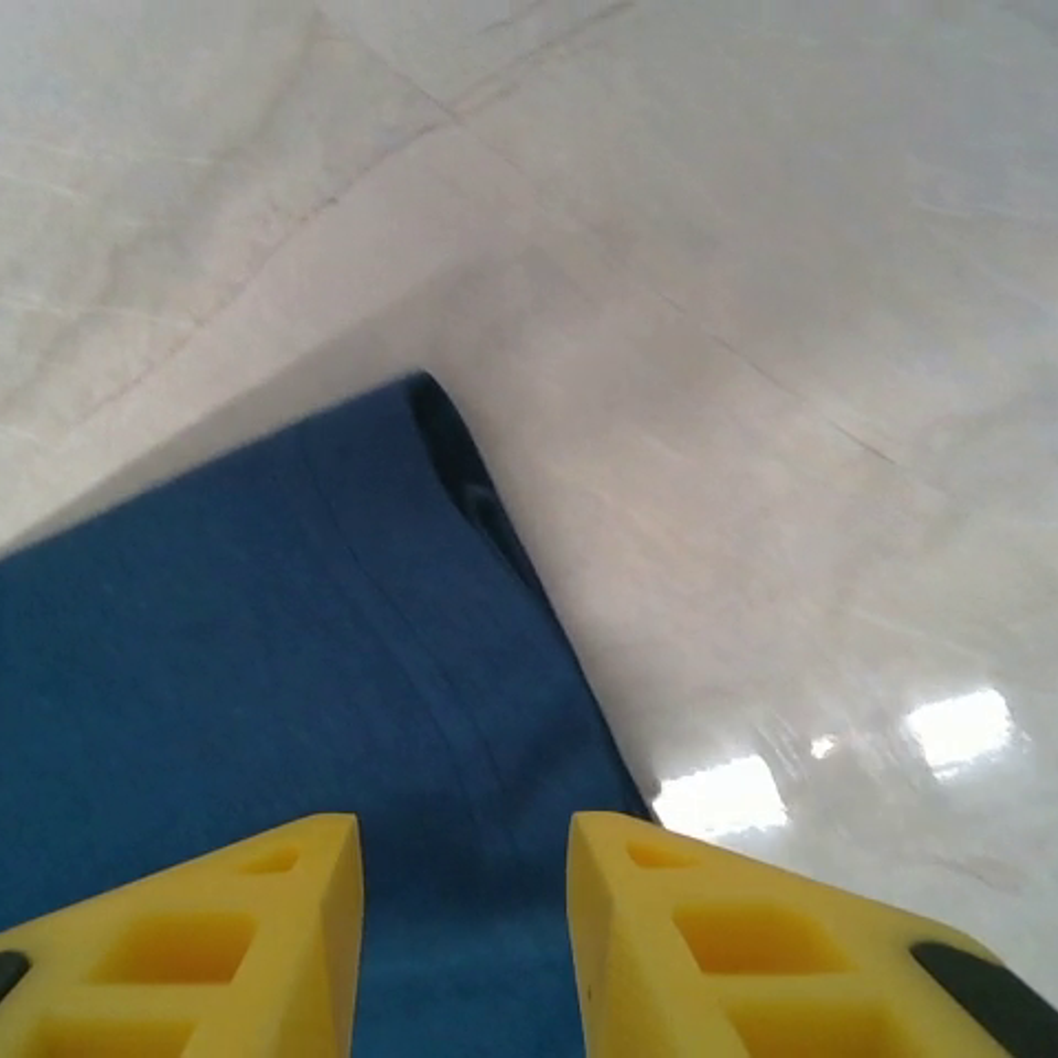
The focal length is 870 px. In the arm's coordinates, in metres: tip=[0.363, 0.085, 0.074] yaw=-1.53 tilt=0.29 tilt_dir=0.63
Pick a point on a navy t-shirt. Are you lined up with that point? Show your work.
Navy t-shirt: at (153, 706)
Going straight down, the gripper lands at: (515, 660)
Error right in the image: about -0.070 m
Error up in the image: about -0.013 m
Image right, in the arm's axes = (cos(yaw), sin(yaw)) = (cos(-1.53), sin(-1.53)) = (0.041, -0.999)
Image up, in the arm's axes = (-sin(yaw), cos(yaw)) = (0.999, 0.041)
Move = error right * image right + error up * image up = -0.070 * (0.041, -0.999) + (-0.013) * (0.999, 0.041) = (-0.016, 0.069) m
New position = tip + move = (0.363, 0.085) + (-0.016, 0.069) = (0.347, 0.154) m
Distance to move = sqrt((-0.016)^2 + 0.069^2) = 0.071 m
Lined up (within 0.02 m)? 0.071 >= 0.02, so no
